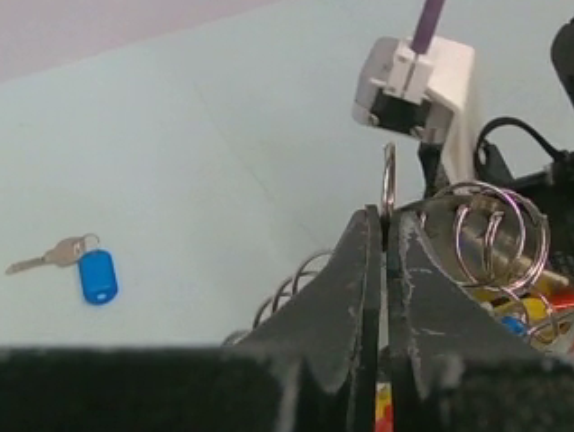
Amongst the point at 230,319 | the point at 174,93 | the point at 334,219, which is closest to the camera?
the point at 230,319

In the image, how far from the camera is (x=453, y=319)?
89 mm

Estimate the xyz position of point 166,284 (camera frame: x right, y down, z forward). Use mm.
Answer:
(-79, 45, 498)

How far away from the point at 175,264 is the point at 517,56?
0.37 metres

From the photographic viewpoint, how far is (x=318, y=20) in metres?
0.71

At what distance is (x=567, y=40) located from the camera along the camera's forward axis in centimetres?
23.4

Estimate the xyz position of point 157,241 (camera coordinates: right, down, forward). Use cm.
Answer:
(-9.0, 1.7, 52.6)

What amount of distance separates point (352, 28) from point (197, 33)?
15.5cm

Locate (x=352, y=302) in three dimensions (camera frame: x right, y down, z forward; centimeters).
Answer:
(0.9, 1.2, 9.6)

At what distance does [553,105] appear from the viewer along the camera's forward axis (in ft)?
1.92

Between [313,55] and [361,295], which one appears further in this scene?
[313,55]

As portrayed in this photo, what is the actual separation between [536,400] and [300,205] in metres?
0.50

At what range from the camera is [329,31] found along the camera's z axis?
69.2cm

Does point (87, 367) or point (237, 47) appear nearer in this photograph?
point (87, 367)

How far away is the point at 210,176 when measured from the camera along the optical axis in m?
0.57

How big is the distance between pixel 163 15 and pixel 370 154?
0.902 feet

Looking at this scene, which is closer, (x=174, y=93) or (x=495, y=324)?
(x=495, y=324)

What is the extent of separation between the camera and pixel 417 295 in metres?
0.10

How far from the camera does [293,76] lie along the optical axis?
647 millimetres

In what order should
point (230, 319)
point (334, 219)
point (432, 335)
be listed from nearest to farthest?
1. point (432, 335)
2. point (230, 319)
3. point (334, 219)

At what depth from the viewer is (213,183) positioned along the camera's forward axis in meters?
0.56

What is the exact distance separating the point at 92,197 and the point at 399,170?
0.23 m
